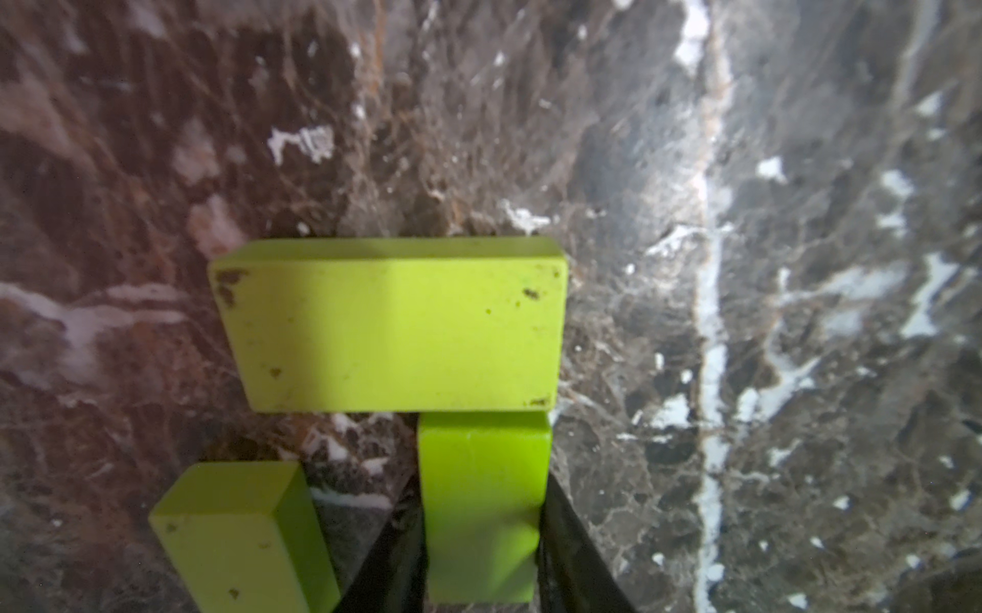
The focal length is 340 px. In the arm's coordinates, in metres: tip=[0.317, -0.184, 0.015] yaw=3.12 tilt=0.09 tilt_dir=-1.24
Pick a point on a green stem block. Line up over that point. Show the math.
Green stem block: pixel (484, 505)
Going straight down, the gripper lands at: (482, 491)
Gap right in the image ≈ 0.001 m
Gap up in the image ≈ 0.012 m, ignoring height (the point only appears below the landing spot because of the viewpoint)
Image right, in the arm's axes = (cos(yaw), sin(yaw)) = (cos(3.12), sin(3.12)) = (-1.000, 0.022)
Image up, in the arm's axes = (-sin(yaw), cos(yaw)) = (-0.022, -1.000)
Move = gap right * image right + gap up * image up = 0.001 * (-1.000, 0.022) + 0.012 * (-0.022, -1.000) = (-0.001, -0.012) m
Target = tip + move = (0.317, -0.184) + (-0.001, -0.012) = (0.316, -0.196) m
Distance to move = sqrt((-0.001)^2 + (-0.012)^2) = 0.012 m
Already lined up (within 0.02 m)? 0.012 < 0.02, so yes
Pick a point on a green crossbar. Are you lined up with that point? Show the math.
Green crossbar: pixel (394, 325)
Going straight down, the gripper lands at: (482, 491)
Gap right in the image ≈ -0.014 m
Gap up in the image ≈ 0.057 m
Image right, in the arm's axes = (cos(yaw), sin(yaw)) = (cos(3.12), sin(3.12)) = (-1.000, 0.022)
Image up, in the arm's axes = (-sin(yaw), cos(yaw)) = (-0.022, -1.000)
Move = gap right * image right + gap up * image up = -0.014 * (-1.000, 0.022) + 0.057 * (-0.022, -1.000) = (0.013, -0.057) m
Target = tip + move = (0.317, -0.184) + (0.013, -0.057) = (0.330, -0.241) m
Distance to move = sqrt(0.013^2 + (-0.057)^2) = 0.058 m
Lined up (within 0.02 m)? 0.058 >= 0.02, so no
